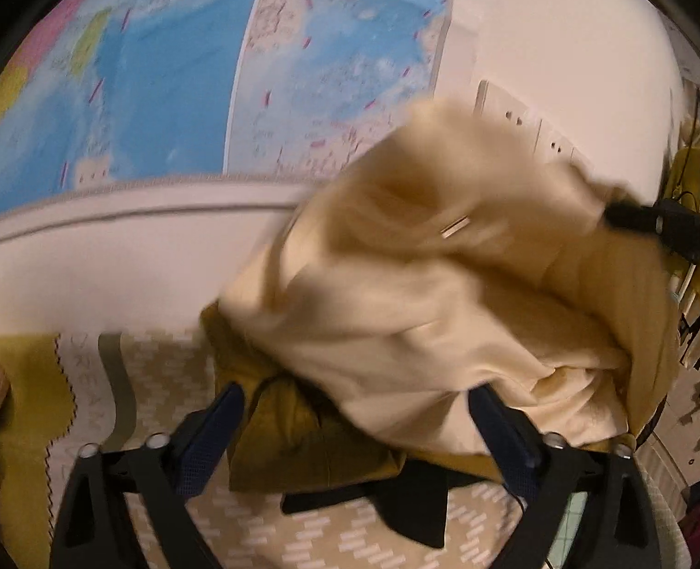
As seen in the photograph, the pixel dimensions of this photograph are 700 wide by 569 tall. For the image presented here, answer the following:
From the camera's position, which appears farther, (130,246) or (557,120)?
(557,120)

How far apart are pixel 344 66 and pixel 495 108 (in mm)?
186

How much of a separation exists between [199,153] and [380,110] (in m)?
0.164

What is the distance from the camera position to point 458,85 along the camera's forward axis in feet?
0.750

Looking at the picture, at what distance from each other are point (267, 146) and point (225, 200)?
2.29 inches

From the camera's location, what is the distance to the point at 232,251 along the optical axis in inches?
9.75

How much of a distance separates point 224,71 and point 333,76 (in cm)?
9.2

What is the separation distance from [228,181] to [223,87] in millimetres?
83

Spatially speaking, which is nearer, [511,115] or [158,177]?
[158,177]

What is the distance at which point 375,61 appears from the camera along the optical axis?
19.6cm

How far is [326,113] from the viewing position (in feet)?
0.697

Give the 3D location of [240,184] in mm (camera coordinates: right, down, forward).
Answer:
(-94, -86, 221)

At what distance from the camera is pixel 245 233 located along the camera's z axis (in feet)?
0.801

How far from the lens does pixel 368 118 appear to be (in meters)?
0.226

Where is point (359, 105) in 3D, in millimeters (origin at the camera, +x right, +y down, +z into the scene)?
(8, -160, 217)

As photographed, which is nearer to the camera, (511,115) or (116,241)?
(116,241)

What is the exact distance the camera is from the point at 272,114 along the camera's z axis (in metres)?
0.199

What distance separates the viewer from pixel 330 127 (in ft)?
0.724

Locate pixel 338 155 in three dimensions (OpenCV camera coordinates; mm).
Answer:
(-11, -116, 237)

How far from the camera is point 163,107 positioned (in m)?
0.158

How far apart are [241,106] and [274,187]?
0.260 ft
